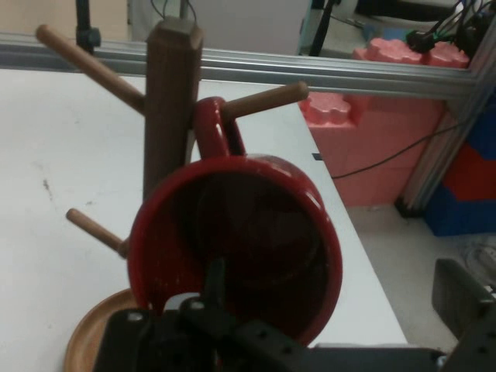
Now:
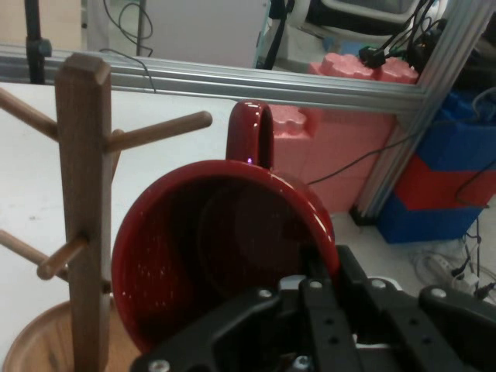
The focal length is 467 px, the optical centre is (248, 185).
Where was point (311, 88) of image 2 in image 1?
[357, 74]
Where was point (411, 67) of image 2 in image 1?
[461, 51]
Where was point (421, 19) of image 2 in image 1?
[472, 1]
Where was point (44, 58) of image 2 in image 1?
[93, 48]
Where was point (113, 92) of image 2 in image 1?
hidden
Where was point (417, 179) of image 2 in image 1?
[468, 168]
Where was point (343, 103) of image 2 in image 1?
[391, 89]
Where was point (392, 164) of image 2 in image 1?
[441, 153]
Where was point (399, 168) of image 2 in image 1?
[448, 157]
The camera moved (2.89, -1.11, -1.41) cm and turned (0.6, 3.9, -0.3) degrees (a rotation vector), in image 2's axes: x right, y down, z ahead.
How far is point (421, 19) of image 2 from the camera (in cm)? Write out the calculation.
In image 1: (472, 1)
Lens distortion: small
Corrected for the turn = (472, 1) rotated by (-0.6, -3.9, 0.3) degrees = (434, 13)
Parallax in x = 434 - 421 = 13 px
Pixels from centre = 434 - 248 = 186 px
Depth = (focal length · move right - pixels from centre · move ahead) / parallax = (467 · 2.89 - 186 · (-1.41)) / 13 = (1349.63 - (-262.26)) / 13 = 1611.89 / 13 = 124.0 cm
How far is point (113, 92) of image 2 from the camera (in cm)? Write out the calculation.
In image 1: hidden, so can't triangulate
Estimated depth ≈ 79.5 cm
